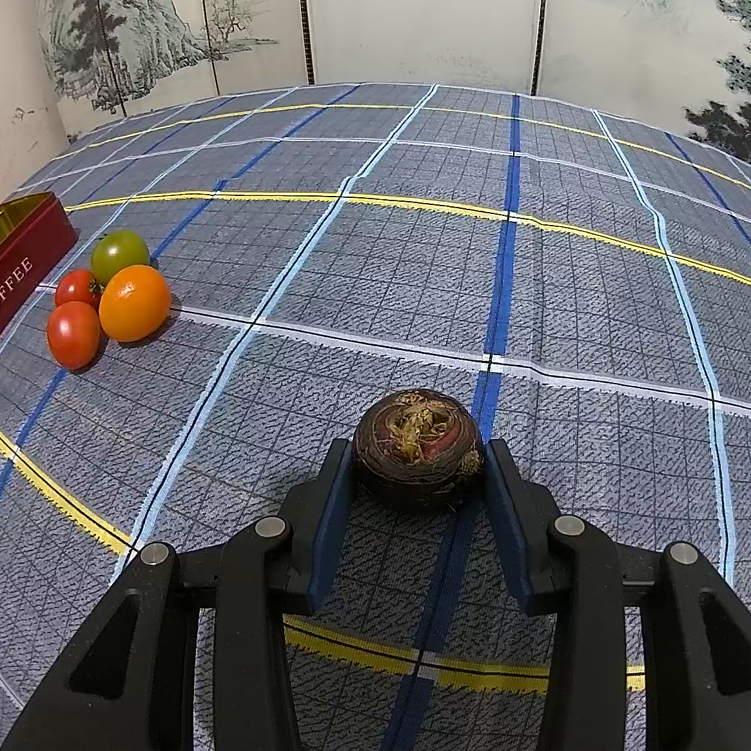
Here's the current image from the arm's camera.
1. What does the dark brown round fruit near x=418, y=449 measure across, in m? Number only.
0.036
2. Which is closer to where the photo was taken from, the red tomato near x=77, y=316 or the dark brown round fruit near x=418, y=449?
dark brown round fruit
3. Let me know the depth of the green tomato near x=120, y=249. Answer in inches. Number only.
6.5
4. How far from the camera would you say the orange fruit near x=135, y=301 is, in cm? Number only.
14.4
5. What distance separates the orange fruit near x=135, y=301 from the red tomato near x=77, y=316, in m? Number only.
0.038
